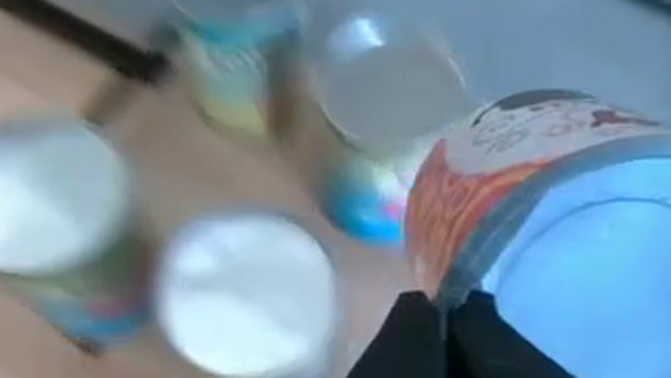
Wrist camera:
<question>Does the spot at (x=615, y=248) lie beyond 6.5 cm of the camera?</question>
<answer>Yes.</answer>
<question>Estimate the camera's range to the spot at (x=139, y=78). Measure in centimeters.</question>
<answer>Around 58.2 cm.</answer>
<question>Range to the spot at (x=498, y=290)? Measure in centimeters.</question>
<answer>Around 11.9 cm.</answer>
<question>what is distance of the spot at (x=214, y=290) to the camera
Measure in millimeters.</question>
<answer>Around 257 mm.</answer>
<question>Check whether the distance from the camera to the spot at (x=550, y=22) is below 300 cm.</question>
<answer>Yes.</answer>
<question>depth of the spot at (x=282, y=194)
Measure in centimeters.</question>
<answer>Around 38.3 cm.</answer>
